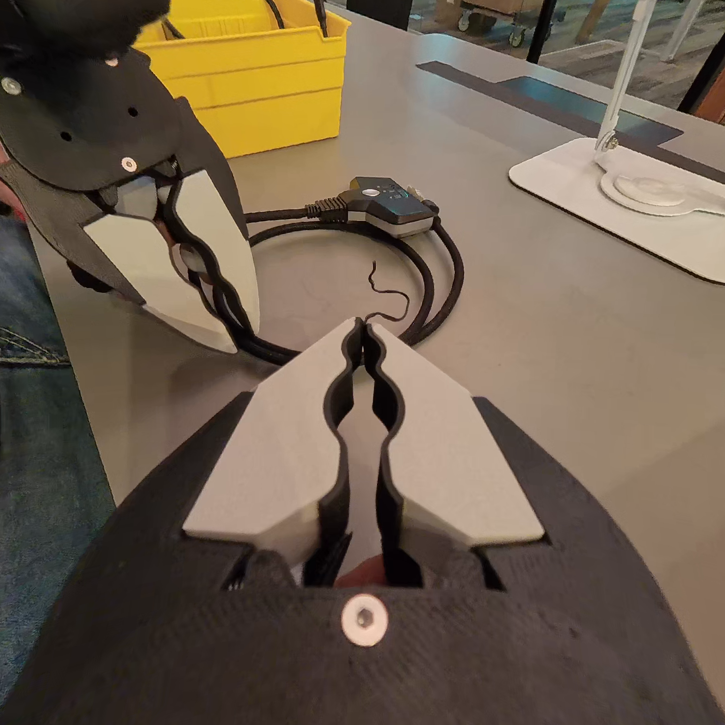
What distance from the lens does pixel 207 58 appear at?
326 mm

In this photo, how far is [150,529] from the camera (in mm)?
64

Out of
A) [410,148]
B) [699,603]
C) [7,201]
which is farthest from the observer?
[410,148]

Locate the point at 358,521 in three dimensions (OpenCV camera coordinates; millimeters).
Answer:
(-2, 76, 180)

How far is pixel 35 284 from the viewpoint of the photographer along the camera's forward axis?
0.995 ft

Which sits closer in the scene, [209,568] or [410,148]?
[209,568]

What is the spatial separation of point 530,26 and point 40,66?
4289mm

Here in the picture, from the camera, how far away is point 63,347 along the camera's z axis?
10.97 inches

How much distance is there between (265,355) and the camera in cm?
22.7

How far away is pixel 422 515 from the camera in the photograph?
68 mm

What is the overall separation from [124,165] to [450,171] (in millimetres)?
320

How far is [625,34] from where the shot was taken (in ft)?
11.41

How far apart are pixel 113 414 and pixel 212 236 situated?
0.372ft

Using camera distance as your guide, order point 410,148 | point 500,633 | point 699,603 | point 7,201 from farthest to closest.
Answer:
point 410,148, point 7,201, point 699,603, point 500,633

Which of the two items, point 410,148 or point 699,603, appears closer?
point 699,603

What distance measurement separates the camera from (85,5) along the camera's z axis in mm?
96

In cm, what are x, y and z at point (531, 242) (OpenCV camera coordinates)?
(14.4, -10.2, 32.1)

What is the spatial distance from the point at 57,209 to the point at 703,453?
0.34 metres

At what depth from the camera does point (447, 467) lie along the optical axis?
7.6 centimetres

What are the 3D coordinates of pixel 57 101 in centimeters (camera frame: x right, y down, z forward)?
(-12.5, -10.7, 15.5)

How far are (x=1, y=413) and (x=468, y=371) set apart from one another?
28.3 centimetres

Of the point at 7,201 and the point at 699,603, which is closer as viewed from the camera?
the point at 699,603

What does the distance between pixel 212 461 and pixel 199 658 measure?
36mm
